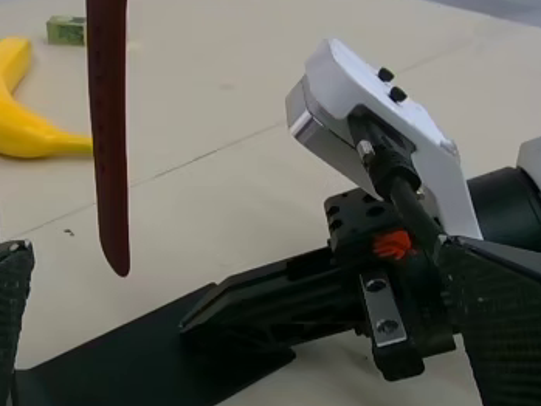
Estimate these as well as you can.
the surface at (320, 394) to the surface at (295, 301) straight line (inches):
1.8
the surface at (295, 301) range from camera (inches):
8.9
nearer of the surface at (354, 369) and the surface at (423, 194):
surface at (423, 194)
